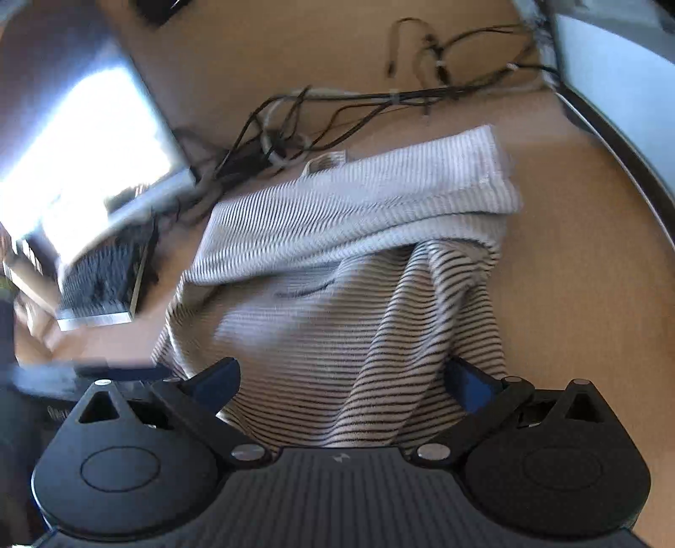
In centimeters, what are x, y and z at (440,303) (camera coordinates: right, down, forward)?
(4.6, 0.7, 14.1)

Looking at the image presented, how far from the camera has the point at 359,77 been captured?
343 mm

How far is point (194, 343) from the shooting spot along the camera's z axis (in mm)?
216

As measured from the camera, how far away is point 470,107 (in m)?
0.314

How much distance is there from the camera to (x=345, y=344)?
178 millimetres

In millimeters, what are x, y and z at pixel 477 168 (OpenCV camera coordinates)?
(85, -75, 174)

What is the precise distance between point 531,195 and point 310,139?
32.1cm

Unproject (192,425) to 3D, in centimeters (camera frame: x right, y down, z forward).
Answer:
(-3.5, 3.2, 6.4)

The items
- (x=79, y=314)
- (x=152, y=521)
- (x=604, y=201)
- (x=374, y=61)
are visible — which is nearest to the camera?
(x=152, y=521)

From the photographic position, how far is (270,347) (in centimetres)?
19.8

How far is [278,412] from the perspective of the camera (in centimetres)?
17.0

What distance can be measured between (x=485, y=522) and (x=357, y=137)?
404mm

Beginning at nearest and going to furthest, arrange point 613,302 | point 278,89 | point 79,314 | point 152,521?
1. point 152,521
2. point 613,302
3. point 278,89
4. point 79,314

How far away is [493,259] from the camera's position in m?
0.160

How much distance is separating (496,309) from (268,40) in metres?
0.421

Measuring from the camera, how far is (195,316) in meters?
0.247

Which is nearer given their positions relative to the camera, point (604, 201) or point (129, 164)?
point (604, 201)

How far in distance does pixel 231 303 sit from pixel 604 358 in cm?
25.2

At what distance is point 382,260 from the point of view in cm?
19.1

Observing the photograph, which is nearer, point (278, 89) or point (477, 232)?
point (477, 232)

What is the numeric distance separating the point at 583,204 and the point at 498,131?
0.445ft

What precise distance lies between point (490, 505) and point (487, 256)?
0.142m

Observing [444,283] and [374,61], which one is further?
[374,61]
